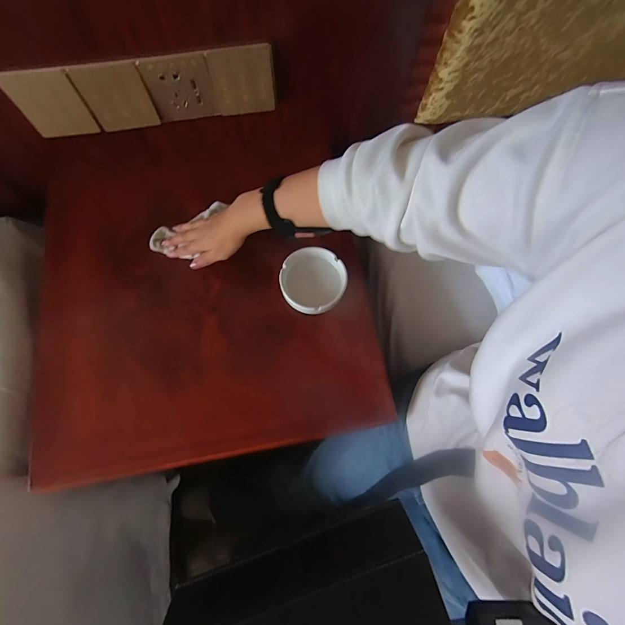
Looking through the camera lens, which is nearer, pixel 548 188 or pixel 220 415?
pixel 548 188

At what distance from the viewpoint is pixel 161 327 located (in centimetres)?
49.1

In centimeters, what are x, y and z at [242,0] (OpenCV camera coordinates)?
(-8.6, -37.9, 39.7)

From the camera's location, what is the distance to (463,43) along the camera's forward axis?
0.45m

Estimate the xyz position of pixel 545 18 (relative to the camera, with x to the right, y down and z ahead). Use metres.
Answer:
(0.313, -0.396, 0.438)

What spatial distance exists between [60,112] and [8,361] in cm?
39.2

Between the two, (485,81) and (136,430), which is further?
(485,81)

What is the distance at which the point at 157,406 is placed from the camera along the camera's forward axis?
1.530 feet

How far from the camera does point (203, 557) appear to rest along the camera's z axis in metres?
0.93

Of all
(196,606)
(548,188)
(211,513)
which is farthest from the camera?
(211,513)

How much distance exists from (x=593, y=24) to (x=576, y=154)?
0.51 metres

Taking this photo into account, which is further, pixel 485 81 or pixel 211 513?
pixel 211 513

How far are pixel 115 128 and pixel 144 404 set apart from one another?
0.41 m

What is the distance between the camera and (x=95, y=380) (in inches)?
18.45

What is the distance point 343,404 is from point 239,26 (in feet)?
1.69

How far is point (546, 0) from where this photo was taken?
0.42 metres

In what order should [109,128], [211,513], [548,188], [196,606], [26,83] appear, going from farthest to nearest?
[211,513], [109,128], [26,83], [196,606], [548,188]

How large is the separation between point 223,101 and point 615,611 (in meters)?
0.63

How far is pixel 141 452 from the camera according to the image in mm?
440

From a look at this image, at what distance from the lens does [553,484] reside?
21.3 centimetres

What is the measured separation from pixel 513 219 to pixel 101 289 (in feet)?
1.77

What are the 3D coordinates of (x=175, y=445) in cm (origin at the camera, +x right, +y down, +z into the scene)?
(-18.7, 18.2, 44.6)

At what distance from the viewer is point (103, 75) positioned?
0.42 metres
